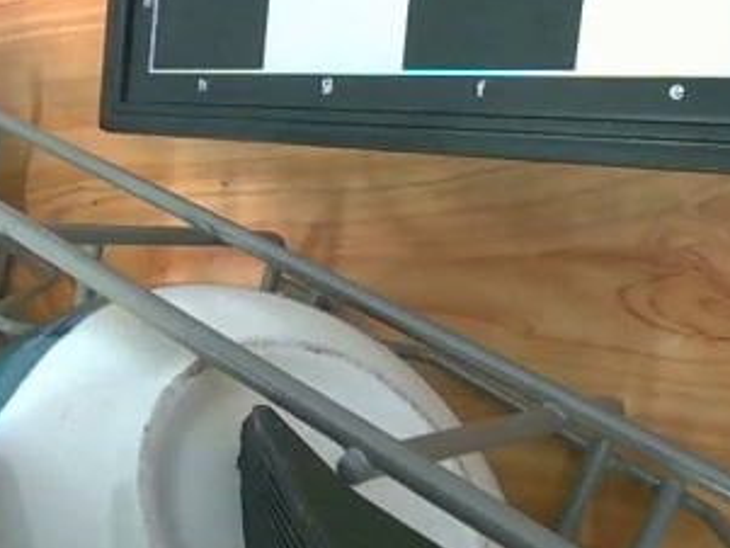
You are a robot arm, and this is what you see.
The point at [420, 103] — depth? Use cm. Number only. Answer: 21.5
Is the point at [226, 357] nearer the camera than the point at [301, 175], or is it the reverse? Answer: point at [226, 357]
How much further from the camera does the point at [81, 340] appear to be than the point at [374, 529]? Use cm. Number only. Answer: 5.8
Estimate the camera's range to the point at [69, 411]. Use cm. Number only. Answer: 14.8
What's the camera depth reading for the point at [673, 90]? Use cm. Number only. Answer: 19.0
